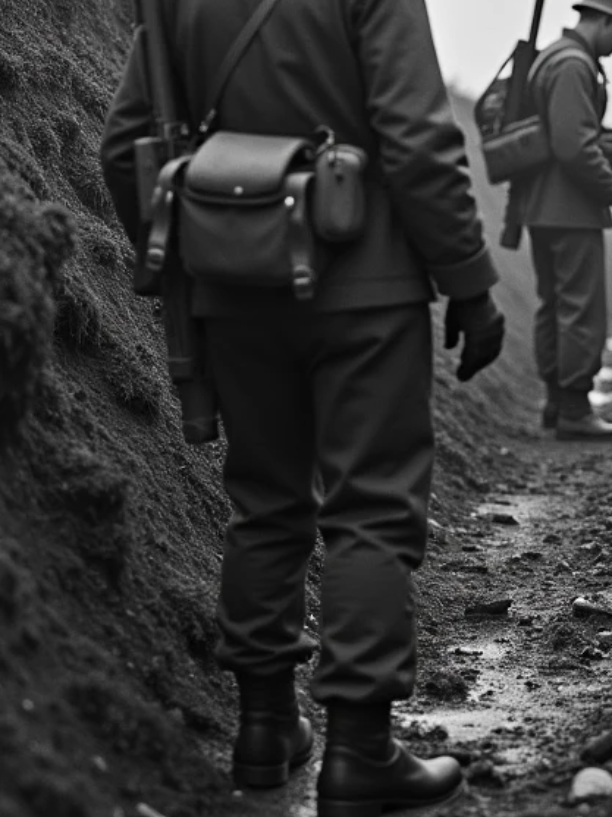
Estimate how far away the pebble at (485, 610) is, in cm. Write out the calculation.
Opposite edges: (464, 612), (511, 605)
Actual span: about 19.0 cm
Span in pixels = sqrt((511 - 464)^2 + (612 - 605)^2) = 48 px
Focal length: about 1540 px
Distance = focal length * actual span / span in pixels = 1540 * 19.0 / 48 = 609.6 cm
